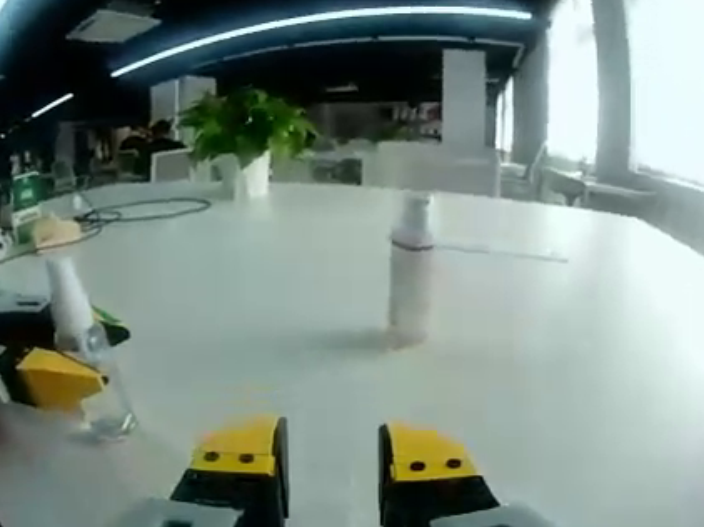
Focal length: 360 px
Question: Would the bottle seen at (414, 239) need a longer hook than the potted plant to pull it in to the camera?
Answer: no

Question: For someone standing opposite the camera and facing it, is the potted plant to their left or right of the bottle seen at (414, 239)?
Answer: right

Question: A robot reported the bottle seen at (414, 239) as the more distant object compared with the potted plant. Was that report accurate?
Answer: no

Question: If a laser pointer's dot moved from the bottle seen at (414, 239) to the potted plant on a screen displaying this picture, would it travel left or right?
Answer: left

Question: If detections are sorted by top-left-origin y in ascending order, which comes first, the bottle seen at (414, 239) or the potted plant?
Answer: the potted plant

